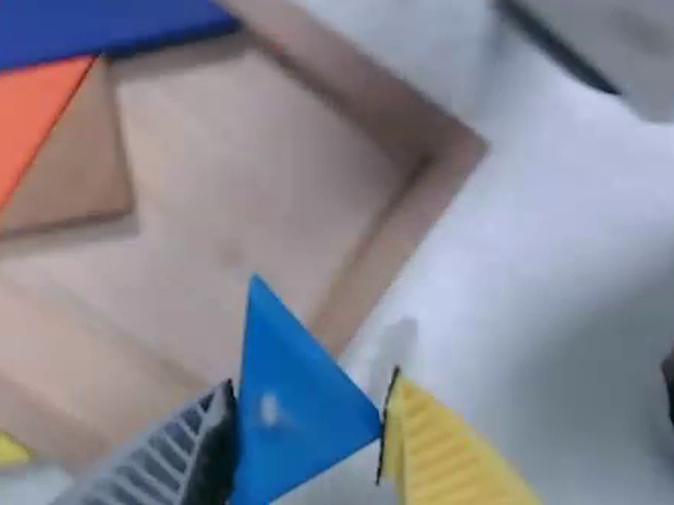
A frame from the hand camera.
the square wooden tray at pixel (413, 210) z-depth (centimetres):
16.4
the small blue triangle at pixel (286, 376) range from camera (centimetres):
11.6
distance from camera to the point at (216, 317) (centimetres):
17.1
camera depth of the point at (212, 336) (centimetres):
17.1
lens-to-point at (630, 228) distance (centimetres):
17.2
